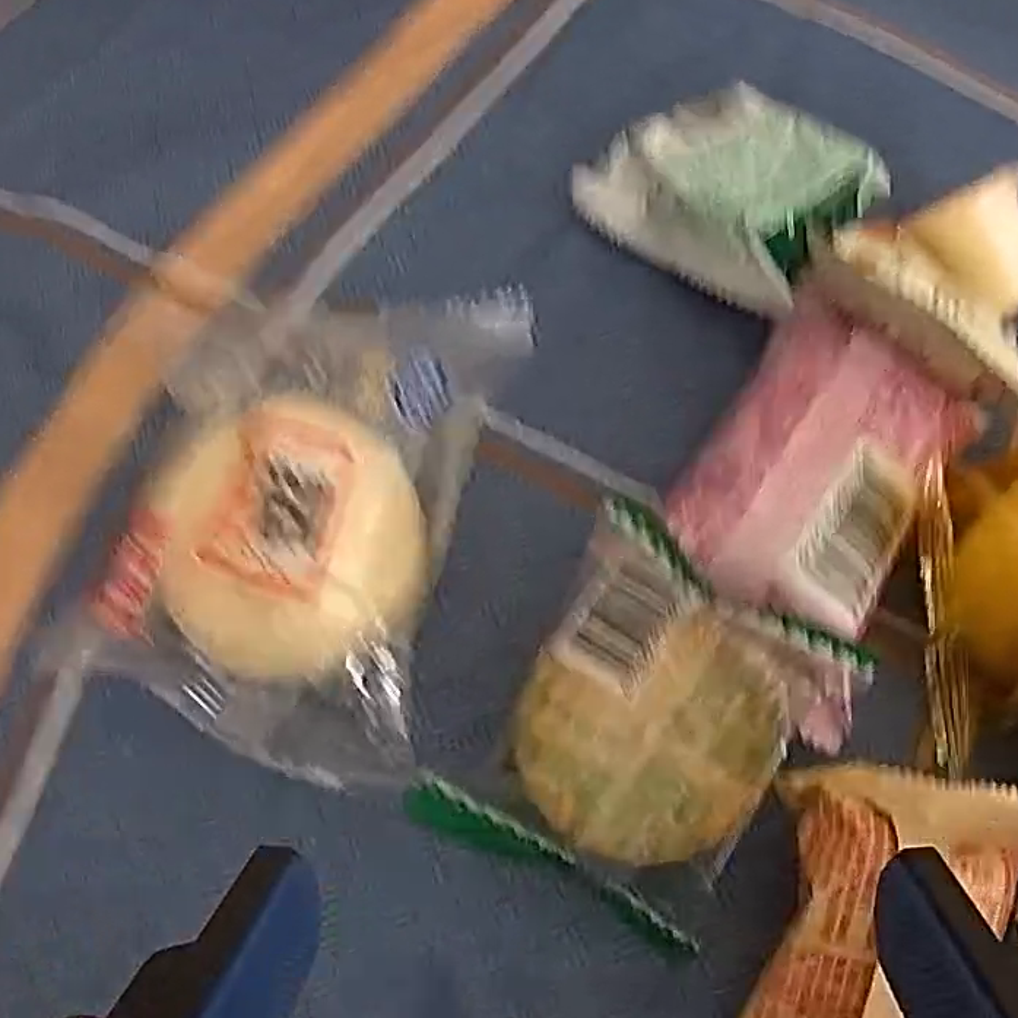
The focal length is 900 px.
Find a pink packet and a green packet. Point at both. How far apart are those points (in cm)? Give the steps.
Pink packet: at (795, 501), depth ~ 19.0 cm
Green packet: at (665, 700), depth ~ 17.8 cm
Difference across the image ~ 5.1 cm
Depth difference = 19.0 - 17.8 = 1.2 cm
Distance = sqrt(difference across the image**2 + depth difference**2) = sqrt(5.1**2 + 1.2**2) = 5.2 cm
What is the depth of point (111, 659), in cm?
19.3
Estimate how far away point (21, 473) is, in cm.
20.4
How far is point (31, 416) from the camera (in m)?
0.208
